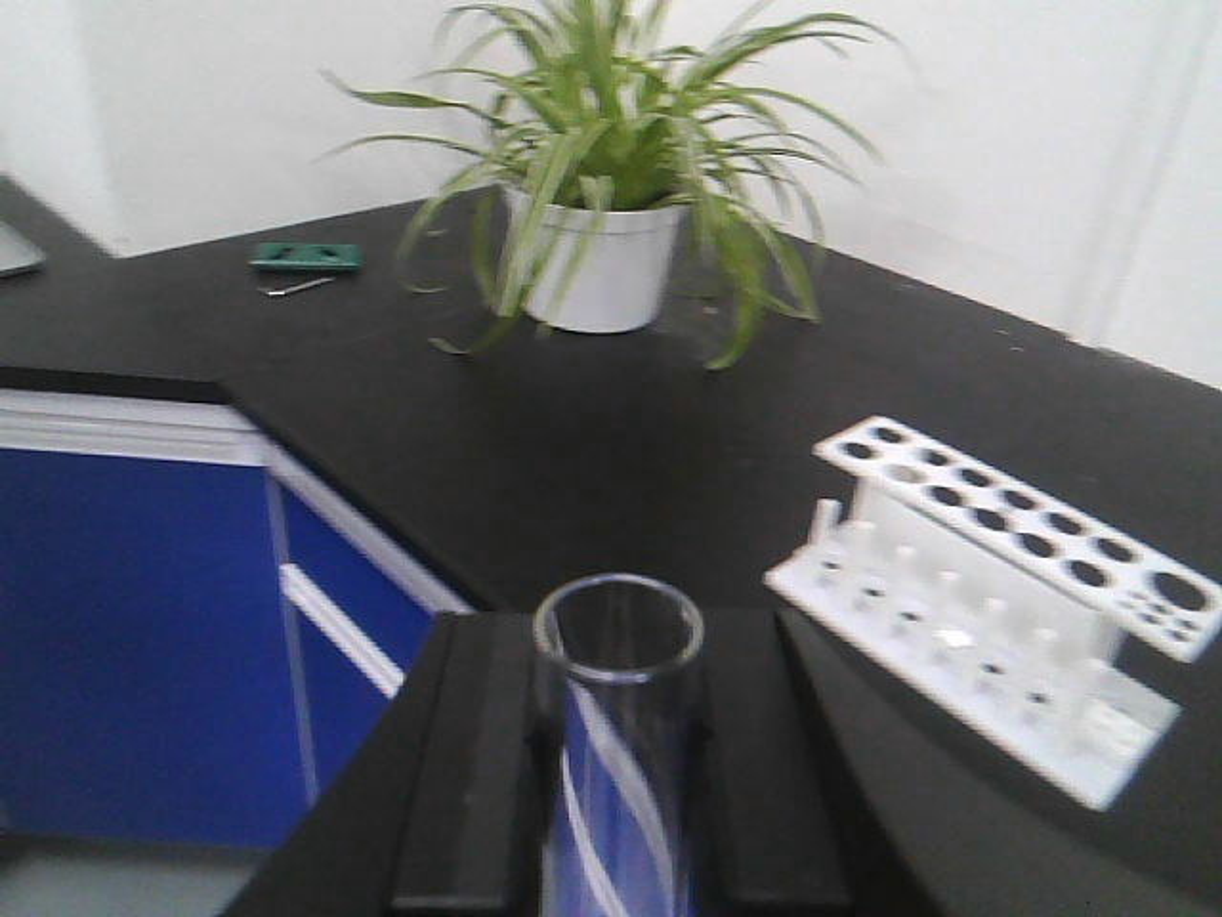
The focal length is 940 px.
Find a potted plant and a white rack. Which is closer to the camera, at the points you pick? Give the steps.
Potted plant: pixel (617, 128), depth: about 79.9 cm
White rack: pixel (974, 583), depth: about 54.0 cm
Compare the depths: 54.0 < 79.9
Answer: white rack
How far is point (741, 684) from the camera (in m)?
0.104
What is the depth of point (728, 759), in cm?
9.1
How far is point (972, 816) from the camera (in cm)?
7.5
